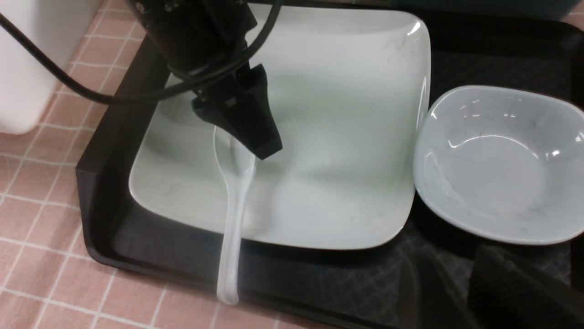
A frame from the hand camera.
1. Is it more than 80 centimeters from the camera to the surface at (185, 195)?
no
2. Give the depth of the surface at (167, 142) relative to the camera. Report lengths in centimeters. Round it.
39 centimeters
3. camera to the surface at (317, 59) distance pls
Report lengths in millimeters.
429 millimeters
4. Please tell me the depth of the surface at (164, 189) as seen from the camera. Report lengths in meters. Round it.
0.36 meters
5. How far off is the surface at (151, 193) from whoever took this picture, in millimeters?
359 millimeters
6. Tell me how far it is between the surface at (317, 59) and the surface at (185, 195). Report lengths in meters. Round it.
0.19 meters
